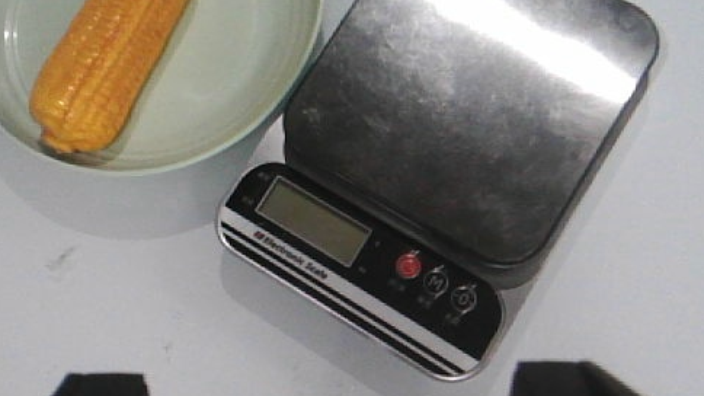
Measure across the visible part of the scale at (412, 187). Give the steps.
True size ~ 13.7 cm
Edges: (319, 58), (569, 213)
Apparent size = sqrt((569 - 319)**2 + (213 - 58)**2) = 294 px
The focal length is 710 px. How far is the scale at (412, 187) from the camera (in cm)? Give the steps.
Distance from the camera = focal length * true size / apparent size = 710 * 13.7 / 294 = 33.1 cm
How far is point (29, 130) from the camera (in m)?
0.379
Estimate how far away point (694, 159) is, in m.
0.360
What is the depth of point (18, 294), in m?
0.378
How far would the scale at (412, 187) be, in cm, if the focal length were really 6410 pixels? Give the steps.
Distance from the camera = focal length * true size / apparent size = 6410 * 13.7 / 294 = 298.7 cm
